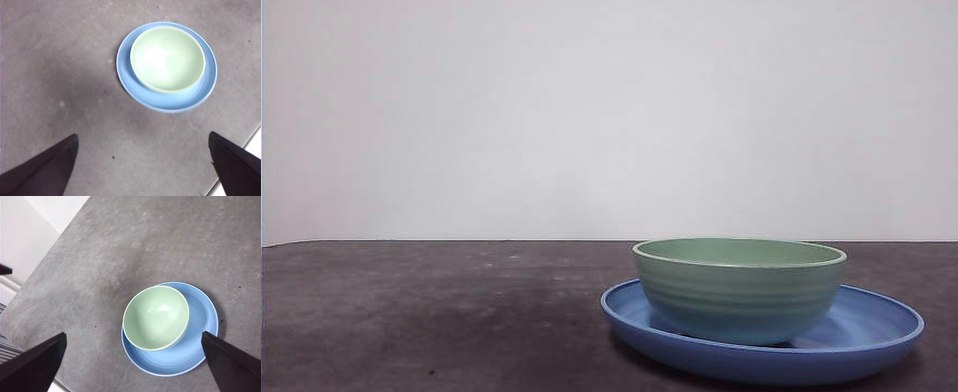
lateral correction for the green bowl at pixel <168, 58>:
Right
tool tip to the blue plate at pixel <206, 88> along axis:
0.262 m
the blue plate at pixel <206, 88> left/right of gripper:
Right
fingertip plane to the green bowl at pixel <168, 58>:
0.314 m
